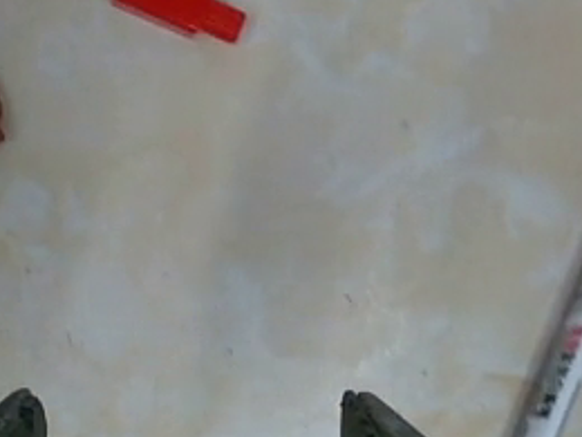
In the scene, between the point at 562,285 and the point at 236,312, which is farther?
the point at 562,285

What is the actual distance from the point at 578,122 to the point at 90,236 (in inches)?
5.71

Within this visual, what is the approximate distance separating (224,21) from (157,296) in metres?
0.08

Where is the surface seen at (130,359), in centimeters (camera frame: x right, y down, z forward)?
(-4.5, 3.9, 24.0)

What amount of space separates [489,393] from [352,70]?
105mm

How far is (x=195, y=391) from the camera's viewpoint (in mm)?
246

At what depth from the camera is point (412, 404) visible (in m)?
0.26

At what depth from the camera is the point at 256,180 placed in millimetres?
245

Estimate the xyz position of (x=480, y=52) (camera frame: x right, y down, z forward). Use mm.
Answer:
(52, -46, 259)

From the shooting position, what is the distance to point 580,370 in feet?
0.87

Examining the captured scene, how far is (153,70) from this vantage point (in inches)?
9.29

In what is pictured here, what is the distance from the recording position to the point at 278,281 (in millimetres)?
249

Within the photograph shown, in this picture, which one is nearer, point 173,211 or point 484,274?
point 173,211

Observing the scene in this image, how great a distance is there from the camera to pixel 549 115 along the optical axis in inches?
10.47

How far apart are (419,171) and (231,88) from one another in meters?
0.06

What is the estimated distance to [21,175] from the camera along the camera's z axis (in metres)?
0.23

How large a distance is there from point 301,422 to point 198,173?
0.257ft

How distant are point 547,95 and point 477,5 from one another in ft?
0.11

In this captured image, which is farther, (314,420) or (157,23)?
(314,420)

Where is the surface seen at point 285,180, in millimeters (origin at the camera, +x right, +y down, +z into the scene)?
(-2, -10, 248)

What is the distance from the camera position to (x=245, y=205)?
0.24 meters
